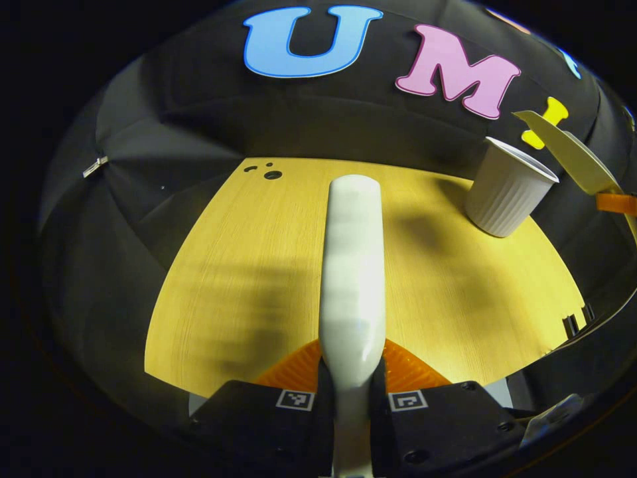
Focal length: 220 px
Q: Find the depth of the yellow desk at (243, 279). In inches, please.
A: Approximately 13.1 inches
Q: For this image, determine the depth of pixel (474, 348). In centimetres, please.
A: Approximately 22.3 centimetres
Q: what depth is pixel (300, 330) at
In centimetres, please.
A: Approximately 27.1 centimetres
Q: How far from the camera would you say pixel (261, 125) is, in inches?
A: Approximately 20.1 inches
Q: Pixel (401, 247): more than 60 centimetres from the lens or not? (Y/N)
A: N
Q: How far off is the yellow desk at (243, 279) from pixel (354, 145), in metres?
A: Approximately 0.507 metres
